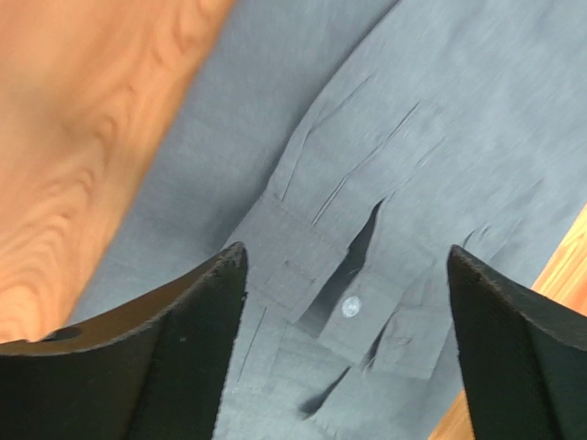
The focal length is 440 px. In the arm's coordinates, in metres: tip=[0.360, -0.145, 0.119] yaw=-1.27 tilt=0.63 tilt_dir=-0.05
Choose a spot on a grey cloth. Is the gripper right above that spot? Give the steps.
Grey cloth: at (472, 122)
Where the gripper would land: (301, 181)
Error right in the image: about 0.107 m
Error up in the image: about 0.032 m
Image right, in the arm's axes = (cos(yaw), sin(yaw)) = (cos(-1.27), sin(-1.27)) = (0.296, -0.955)
Image up, in the arm's axes = (-sin(yaw), cos(yaw)) = (0.955, 0.296)
Move = error right * image right + error up * image up = 0.107 * (0.296, -0.955) + 0.032 * (0.955, 0.296) = (0.062, -0.093) m
New position = tip + move = (0.360, -0.145) + (0.062, -0.093) = (0.422, -0.238) m
Distance to move = sqrt(0.062^2 + (-0.093)^2) = 0.112 m
Lined up (within 0.02 m)? 0.112 >= 0.02, so no
